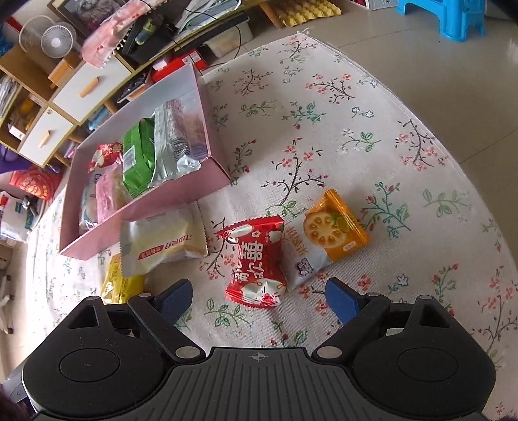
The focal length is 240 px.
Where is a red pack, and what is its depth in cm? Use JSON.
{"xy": [255, 262], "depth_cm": 16.0}
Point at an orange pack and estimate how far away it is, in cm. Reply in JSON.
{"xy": [333, 226], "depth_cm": 16.5}
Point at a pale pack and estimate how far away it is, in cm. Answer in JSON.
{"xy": [161, 239], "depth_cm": 21.1}
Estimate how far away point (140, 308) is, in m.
0.077
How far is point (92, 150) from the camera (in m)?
0.325
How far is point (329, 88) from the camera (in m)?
0.225
